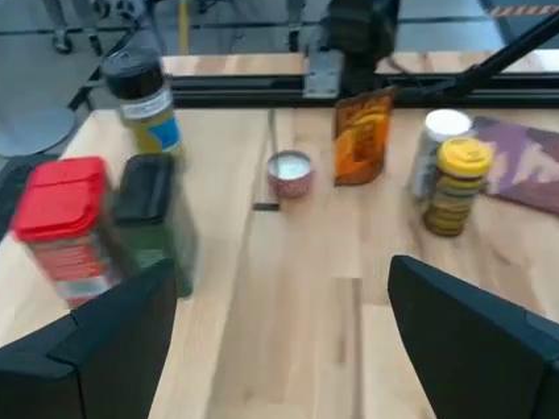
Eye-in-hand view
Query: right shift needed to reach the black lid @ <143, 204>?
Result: No
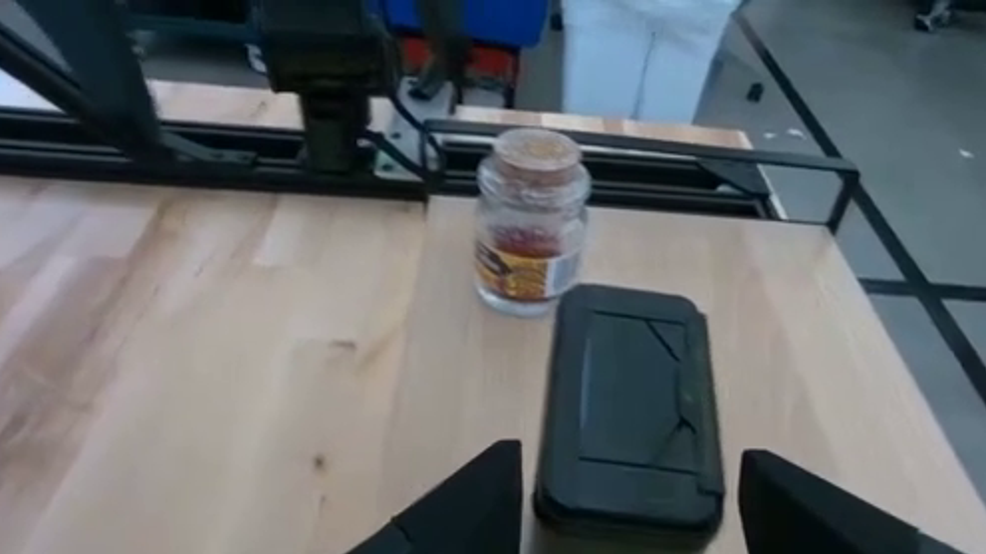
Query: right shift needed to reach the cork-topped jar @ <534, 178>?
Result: No
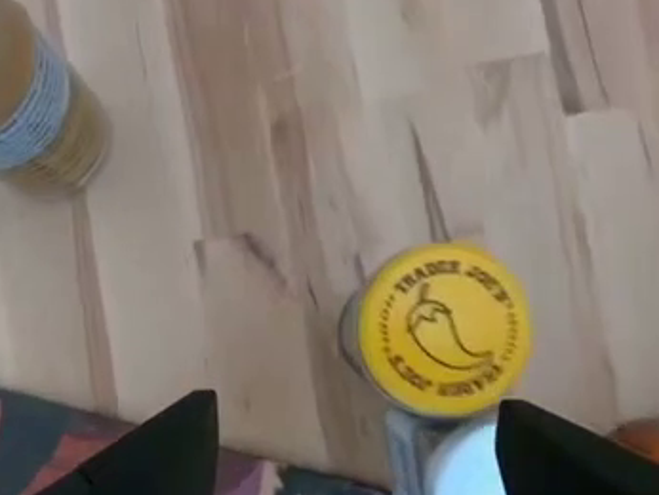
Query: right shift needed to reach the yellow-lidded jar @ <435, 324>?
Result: Yes
